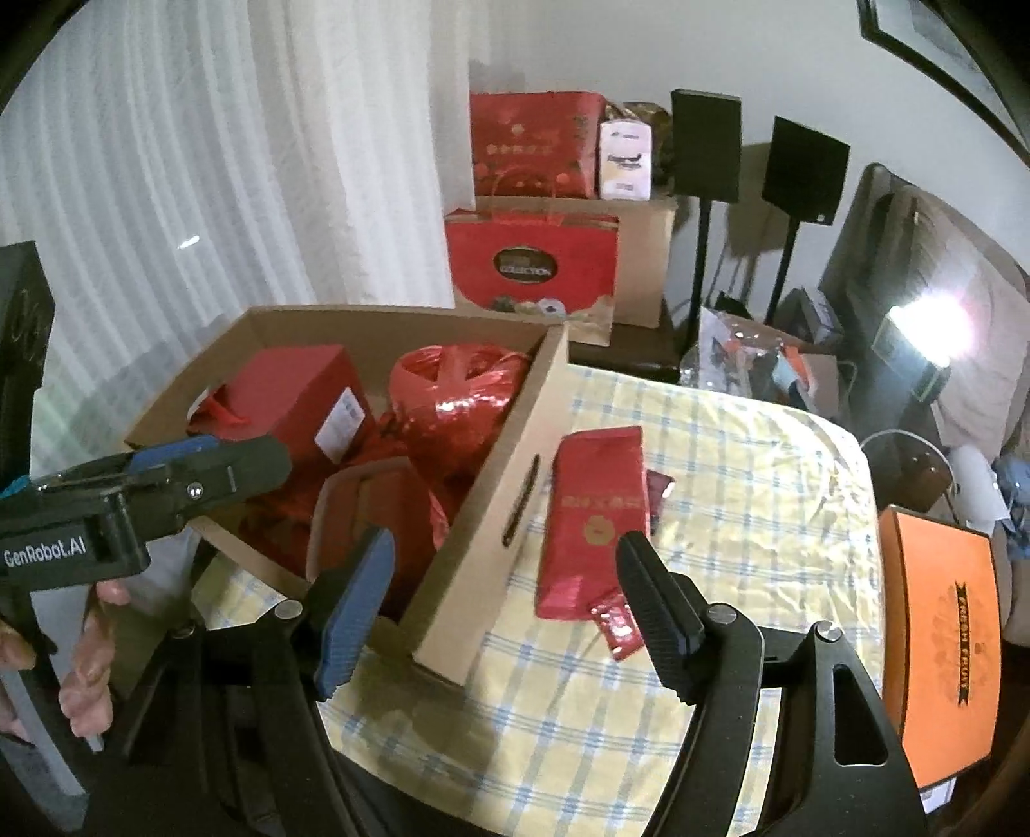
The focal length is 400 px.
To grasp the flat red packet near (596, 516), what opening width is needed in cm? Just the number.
7.7

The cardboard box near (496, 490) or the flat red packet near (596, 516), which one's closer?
cardboard box

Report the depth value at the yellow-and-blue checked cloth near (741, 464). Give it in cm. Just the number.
31.5

